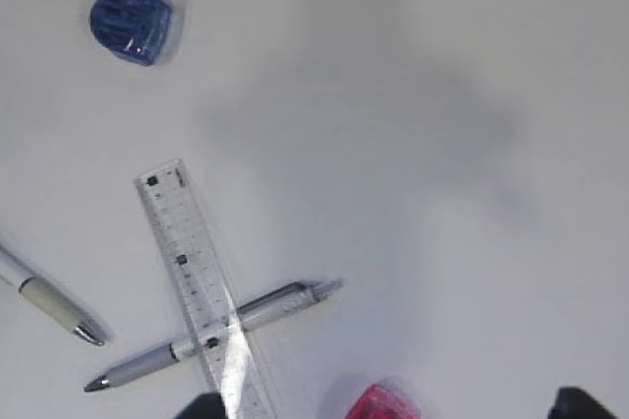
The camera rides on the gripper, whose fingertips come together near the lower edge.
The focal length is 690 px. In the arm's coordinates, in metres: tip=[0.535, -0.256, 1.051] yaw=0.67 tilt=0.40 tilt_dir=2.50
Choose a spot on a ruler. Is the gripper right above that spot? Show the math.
Ruler: pixel (203, 293)
Spot straight below the gripper: (425, 293)
Gap right in the image ≈ -0.123 m
Gap up in the image ≈ 0.001 m
Image right, in the arm's axes = (cos(yaw), sin(yaw)) = (cos(0.67), sin(0.67)) = (0.784, 0.621)
Image up, in the arm's axes = (-sin(yaw), cos(yaw)) = (-0.621, 0.784)
Move = gap right * image right + gap up * image up = -0.123 * (0.784, 0.621) + 0.001 * (-0.621, 0.784) = (-0.097, -0.076) m
New position = tip + move = (0.535, -0.256) + (-0.097, -0.076) = (0.438, -0.332) m
Length of the move = sqrt((-0.097)^2 + (-0.076)^2) = 0.123 m
Lined up (within 0.02 m)? 0.123 >= 0.02, so no
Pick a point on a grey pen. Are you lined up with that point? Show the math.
Grey pen: pixel (208, 337)
Spot straight below the gripper: (425, 293)
Gap right in the image ≈ -0.118 m
Gap up in the image ≈ -0.024 m
Image right, in the arm's axes = (cos(yaw), sin(yaw)) = (cos(0.67), sin(0.67)) = (0.784, 0.621)
Image up, in the arm's axes = (-sin(yaw), cos(yaw)) = (-0.621, 0.784)
Move = gap right * image right + gap up * image up = -0.118 * (0.784, 0.621) + (-0.024) * (-0.621, 0.784) = (-0.078, -0.092) m
New position = tip + move = (0.535, -0.256) + (-0.078, -0.092) = (0.457, -0.348) m
Length of the move = sqrt((-0.078)^2 + (-0.092)^2) = 0.121 m
Lined up (within 0.02 m)? 0.121 >= 0.02, so no
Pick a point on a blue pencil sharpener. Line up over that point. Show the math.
Blue pencil sharpener: pixel (133, 26)
Spot straight below the gripper: (425, 293)
Gap right in the image ≈ -0.160 m
Gap up in the image ≈ 0.149 m
Image right, in the arm's axes = (cos(yaw), sin(yaw)) = (cos(0.67), sin(0.67)) = (0.784, 0.621)
Image up, in the arm's axes = (-sin(yaw), cos(yaw)) = (-0.621, 0.784)
Move = gap right * image right + gap up * image up = -0.160 * (0.784, 0.621) + 0.149 * (-0.621, 0.784) = (-0.218, 0.017) m
New position = tip + move = (0.535, -0.256) + (-0.218, 0.017) = (0.317, -0.239) m
Length of the move = sqrt((-0.218)^2 + 0.017^2) = 0.219 m
Lined up before the move (within 0.02 m)? 0.219 >= 0.02, so no
